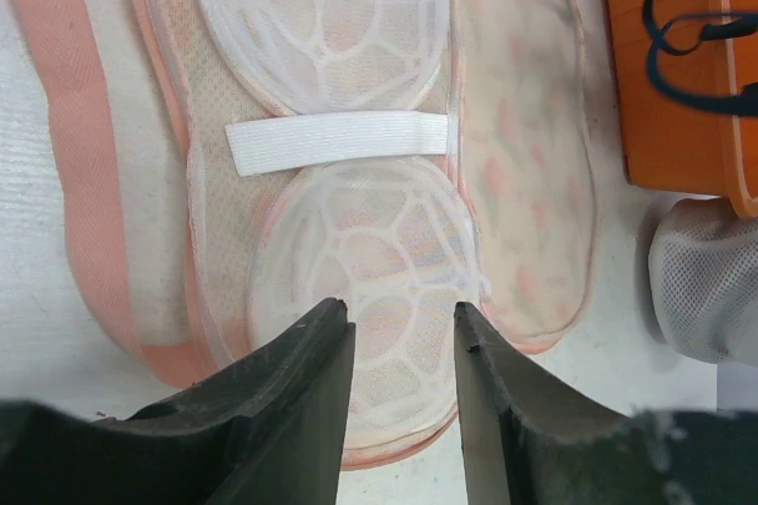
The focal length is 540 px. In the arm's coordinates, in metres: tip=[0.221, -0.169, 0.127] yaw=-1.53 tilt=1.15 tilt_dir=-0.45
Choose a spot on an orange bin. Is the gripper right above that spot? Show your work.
Orange bin: at (698, 152)
Where the gripper would land: (232, 298)
Error right in the image ≈ 0.367 m
Error up in the image ≈ 0.112 m
Image right, in the arm's axes = (cos(yaw), sin(yaw)) = (cos(-1.53), sin(-1.53)) = (0.041, -0.999)
Image up, in the arm's axes = (-sin(yaw), cos(yaw)) = (0.999, 0.041)
Move = error right × image right + error up × image up = 0.367 × (0.041, -0.999) + 0.112 × (0.999, 0.041) = (0.127, -0.362) m
New position = tip + move = (0.221, -0.169) + (0.127, -0.362) = (0.348, -0.531) m
Distance to move = √(0.127² + (-0.362)²) = 0.384 m
Lined up (within 0.02 m)? 0.384 ≥ 0.02, so no
